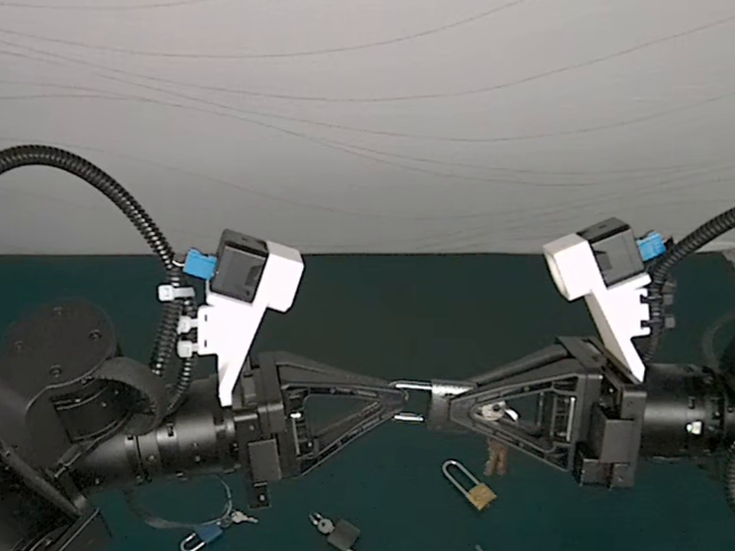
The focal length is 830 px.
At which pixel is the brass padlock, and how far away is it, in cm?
(479, 495), 97.8 cm
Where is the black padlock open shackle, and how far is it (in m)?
(345, 533), 0.950 m
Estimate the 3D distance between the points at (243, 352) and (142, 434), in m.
0.076
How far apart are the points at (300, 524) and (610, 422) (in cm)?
55.8
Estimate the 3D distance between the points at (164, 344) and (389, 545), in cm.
56.9
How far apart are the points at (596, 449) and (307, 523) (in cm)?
53.2
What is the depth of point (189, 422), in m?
0.474
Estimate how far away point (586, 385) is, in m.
0.477
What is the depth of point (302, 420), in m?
0.482
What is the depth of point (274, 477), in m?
0.461
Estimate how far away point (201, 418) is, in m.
0.475
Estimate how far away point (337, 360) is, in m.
0.512
